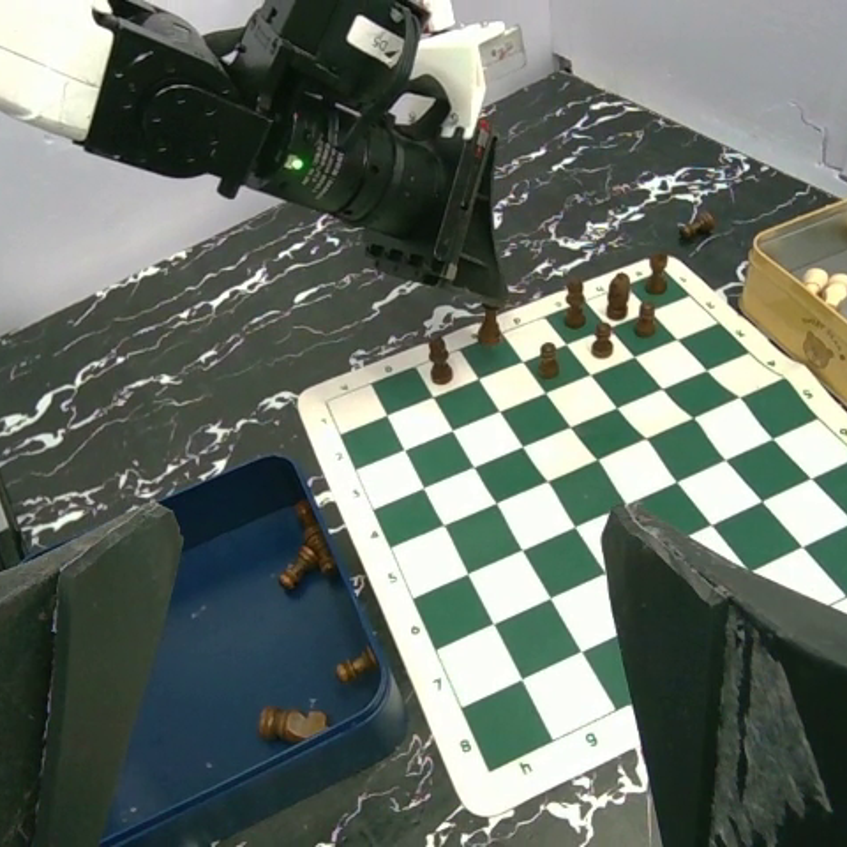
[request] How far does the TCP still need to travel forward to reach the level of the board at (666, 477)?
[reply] 8.3in
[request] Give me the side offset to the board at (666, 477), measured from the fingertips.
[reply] right 6.5in
